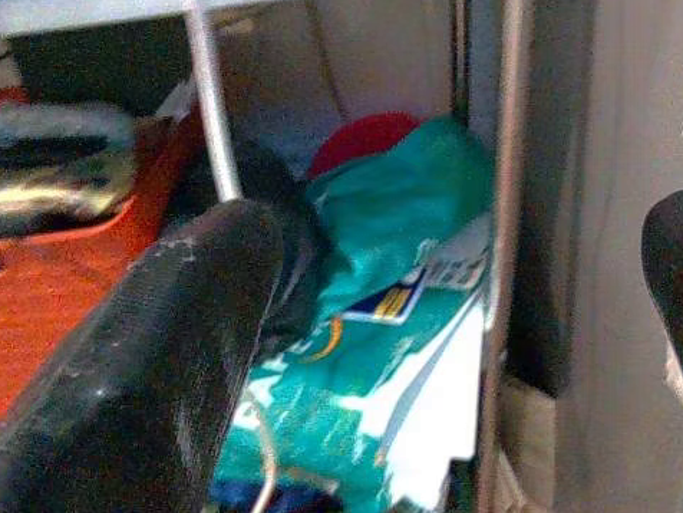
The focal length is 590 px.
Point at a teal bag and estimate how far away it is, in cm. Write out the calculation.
Pixel: (389, 206)
Opposite edges: (313, 481), (428, 122)
Size in the image = √((428 - 313)² + (481 - 122)²) = 377 px
True size ≈ 37.4 cm
Distance = focal length × true size / size in the image = 590 × 37.4 / 377 = 58.5 cm
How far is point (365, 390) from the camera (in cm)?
46.2
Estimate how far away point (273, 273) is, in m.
0.099
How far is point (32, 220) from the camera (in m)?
0.391
